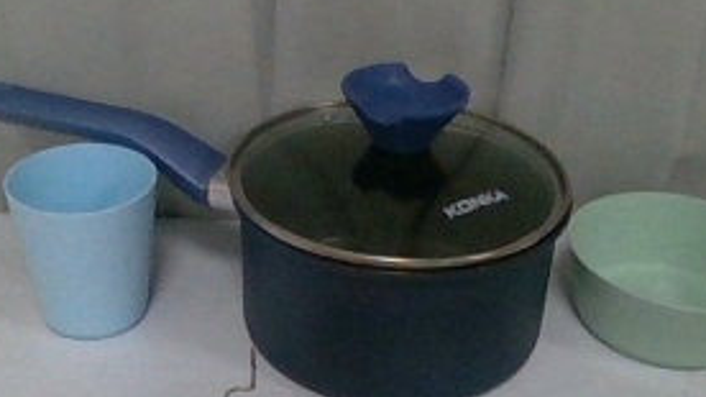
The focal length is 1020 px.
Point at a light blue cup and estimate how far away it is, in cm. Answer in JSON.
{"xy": [78, 277], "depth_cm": 51.9}
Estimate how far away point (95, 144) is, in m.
0.554
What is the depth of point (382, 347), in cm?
48.0
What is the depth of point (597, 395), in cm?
51.5
